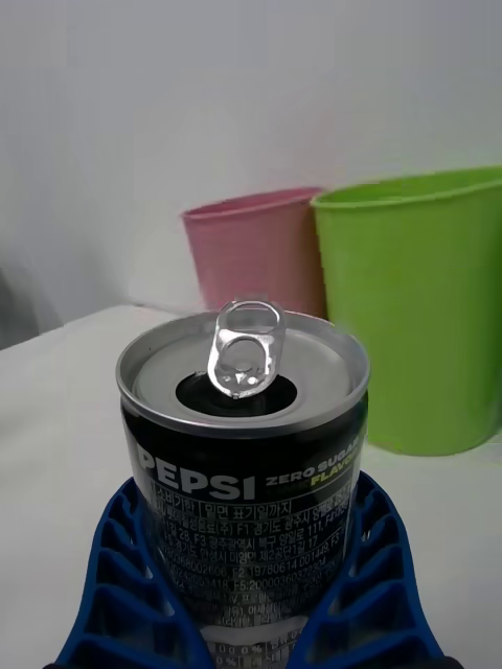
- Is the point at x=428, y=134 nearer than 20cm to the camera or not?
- no
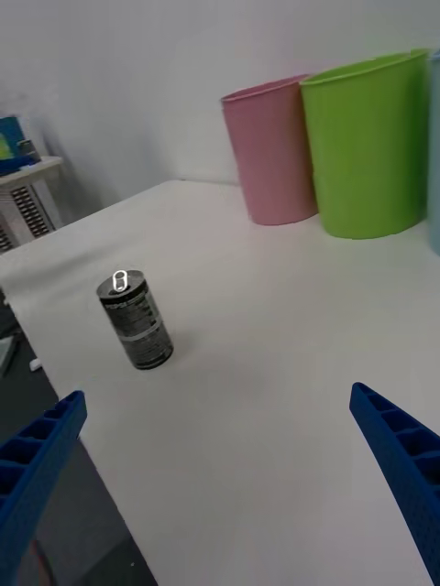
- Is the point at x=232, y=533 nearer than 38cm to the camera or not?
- yes
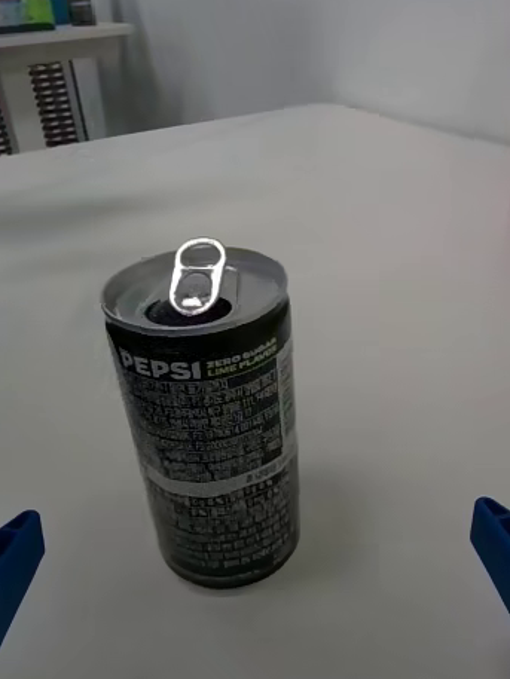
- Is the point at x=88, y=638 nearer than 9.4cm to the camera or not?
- no
